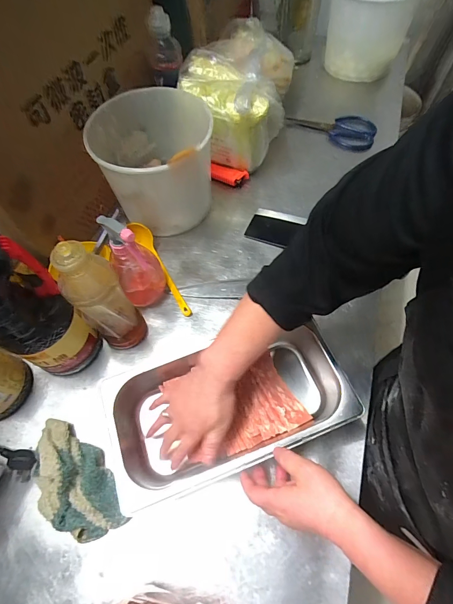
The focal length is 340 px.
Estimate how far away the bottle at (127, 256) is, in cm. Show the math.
Edge pixels: (112, 217), (150, 306)
Physical size ≈ 15.2 cm
Size in pixels = sqrt((150 - 112)^2 + (306 - 217)^2) = 97 px
Distance from the camera = focal length * physical size / size in pixels = 340 * 15.2 / 97 = 53.3 cm
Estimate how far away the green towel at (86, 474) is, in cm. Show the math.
Edge pixels: (49, 418), (91, 541)
Physical size ≈ 17.3 cm
Size in pixels = sqrt((91 - 49)^2 + (541 - 418)^2) = 130 px
Distance from the camera = focal length * physical size / size in pixels = 340 * 17.3 / 130 = 45.2 cm
